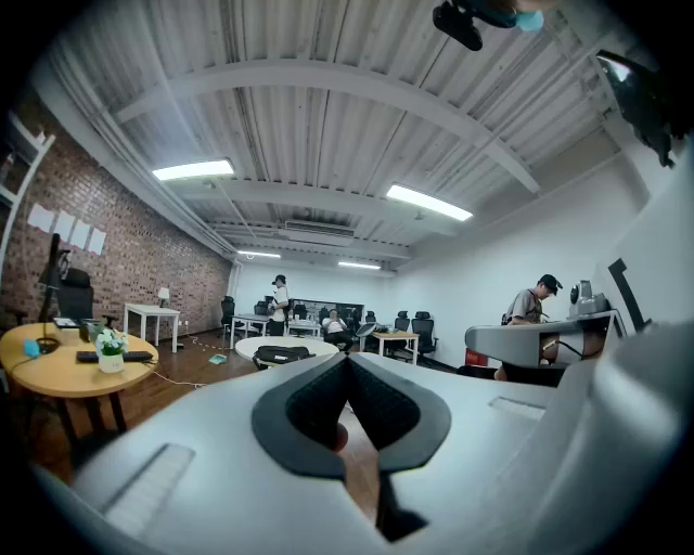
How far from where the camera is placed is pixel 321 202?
2404 mm

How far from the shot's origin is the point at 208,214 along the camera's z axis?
2978 millimetres

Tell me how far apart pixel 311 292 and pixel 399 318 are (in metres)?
3.022

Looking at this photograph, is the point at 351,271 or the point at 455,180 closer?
the point at 455,180

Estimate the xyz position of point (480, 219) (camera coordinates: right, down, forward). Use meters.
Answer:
(2.368, -0.985, 2.352)

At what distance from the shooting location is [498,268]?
2.106 meters

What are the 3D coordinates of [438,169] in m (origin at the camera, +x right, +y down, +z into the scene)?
(1.228, -1.421, 1.816)

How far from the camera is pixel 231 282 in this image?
16.399 ft

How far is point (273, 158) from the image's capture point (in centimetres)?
185.0

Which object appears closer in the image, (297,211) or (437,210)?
(437,210)

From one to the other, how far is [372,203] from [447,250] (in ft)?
6.710

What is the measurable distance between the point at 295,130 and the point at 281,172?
772mm

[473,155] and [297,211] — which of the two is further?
[297,211]

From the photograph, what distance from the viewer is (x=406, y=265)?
4.920 m

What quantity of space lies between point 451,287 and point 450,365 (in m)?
1.633

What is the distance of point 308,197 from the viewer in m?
2.366

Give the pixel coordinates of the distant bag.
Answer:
[283, 356]

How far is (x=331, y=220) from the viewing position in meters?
3.461
